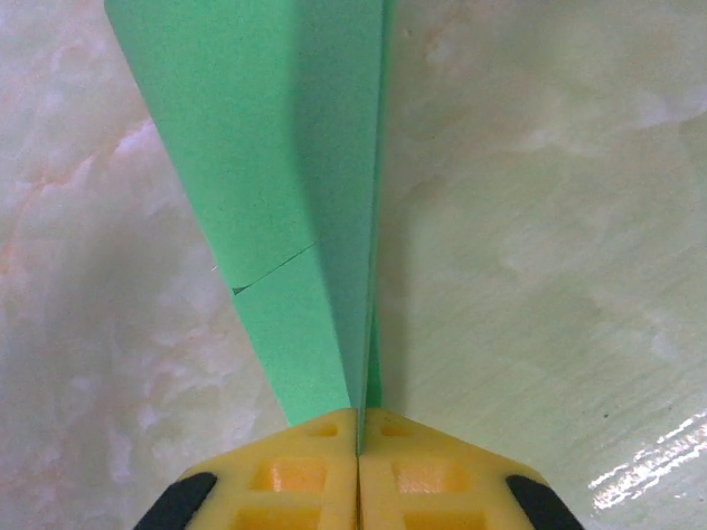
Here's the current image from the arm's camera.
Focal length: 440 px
Operator: What depth does the camera see point column 563, row 90 at?
Robot: approximately 10.3 centimeters
Operator: Determine whether point column 549, row 261 is positioned at a distance of less than 20 centimeters from the camera. (yes/no)
Robot: yes
Operator: Tell me how far it is between point column 121, row 173 and point column 357, row 357.
Robot: approximately 9.2 centimeters
Operator: Work out how far point column 575, row 338 is from the camera's viewpoint.
Robot: approximately 9.8 centimeters
Operator: Tell me how far into the scene point column 530, row 464 sits, measured from the camera.
Robot: approximately 9.8 centimeters
Operator: Judging by depth only, is point column 650, row 424 nearer to the viewer than point column 121, row 173? (yes/no)
Robot: yes
Operator: distance from camera to point column 357, row 357?
Robot: approximately 10.2 centimeters
